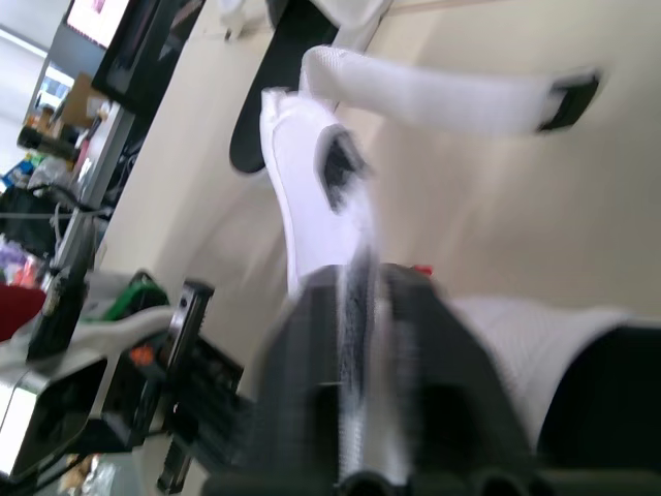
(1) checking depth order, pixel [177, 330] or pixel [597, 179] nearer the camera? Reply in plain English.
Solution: Looks like pixel [597, 179].
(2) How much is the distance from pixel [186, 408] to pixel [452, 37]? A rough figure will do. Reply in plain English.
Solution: Estimated: 23cm.
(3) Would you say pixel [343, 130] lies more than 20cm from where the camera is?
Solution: no
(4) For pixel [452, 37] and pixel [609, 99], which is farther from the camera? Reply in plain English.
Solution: That would be pixel [452, 37].
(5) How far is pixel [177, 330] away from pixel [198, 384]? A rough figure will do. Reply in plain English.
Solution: Around 3cm, point to point.
